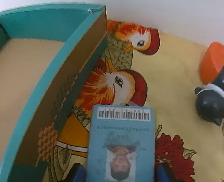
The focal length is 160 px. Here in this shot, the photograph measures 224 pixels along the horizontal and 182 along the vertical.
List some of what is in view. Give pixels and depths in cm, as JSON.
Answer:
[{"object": "flat pale-blue plastic ID card", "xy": [120, 156], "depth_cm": 10.9}]

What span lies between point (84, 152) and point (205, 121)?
0.114 meters

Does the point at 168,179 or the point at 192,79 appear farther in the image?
the point at 192,79

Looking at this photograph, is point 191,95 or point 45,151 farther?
point 191,95

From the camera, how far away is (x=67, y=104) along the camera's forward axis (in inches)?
5.05

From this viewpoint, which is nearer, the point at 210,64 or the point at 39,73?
the point at 210,64

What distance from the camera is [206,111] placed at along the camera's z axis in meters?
0.112

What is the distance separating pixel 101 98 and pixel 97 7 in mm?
90

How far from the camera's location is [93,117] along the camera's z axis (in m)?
0.127

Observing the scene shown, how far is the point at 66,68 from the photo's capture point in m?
0.109

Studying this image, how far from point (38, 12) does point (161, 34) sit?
6.12 inches

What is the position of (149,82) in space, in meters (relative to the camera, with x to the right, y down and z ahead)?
(0.036, -0.009, 0.151)

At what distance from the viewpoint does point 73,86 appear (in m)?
0.128

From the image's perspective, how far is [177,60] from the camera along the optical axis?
165mm

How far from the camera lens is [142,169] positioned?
0.103 meters

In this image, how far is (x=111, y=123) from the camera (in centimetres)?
12.2

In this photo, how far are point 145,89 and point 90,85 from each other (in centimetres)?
5.2

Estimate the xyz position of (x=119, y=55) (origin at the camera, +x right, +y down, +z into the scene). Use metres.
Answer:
(0.008, -0.039, 0.171)
